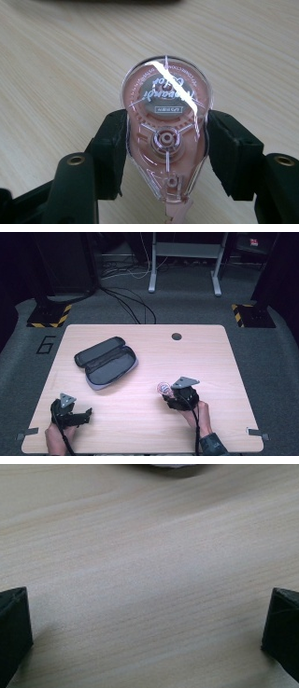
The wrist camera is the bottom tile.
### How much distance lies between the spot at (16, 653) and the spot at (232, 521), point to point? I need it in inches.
4.6 inches

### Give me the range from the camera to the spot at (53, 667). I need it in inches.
3.7 inches

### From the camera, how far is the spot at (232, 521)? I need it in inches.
5.3 inches

